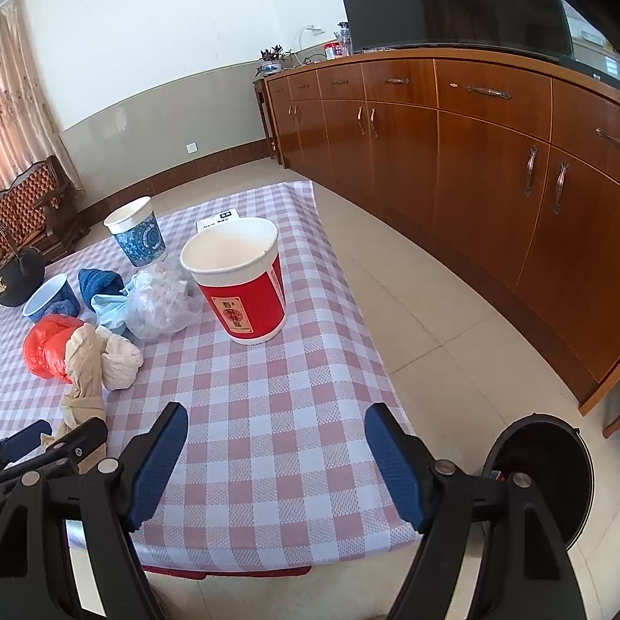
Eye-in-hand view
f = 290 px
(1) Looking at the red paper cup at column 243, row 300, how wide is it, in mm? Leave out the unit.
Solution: 56
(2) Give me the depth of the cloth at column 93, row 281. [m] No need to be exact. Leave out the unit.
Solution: 0.28
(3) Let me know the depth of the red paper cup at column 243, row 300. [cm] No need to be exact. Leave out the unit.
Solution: 19
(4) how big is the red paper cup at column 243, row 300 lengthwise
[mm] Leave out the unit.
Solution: 94
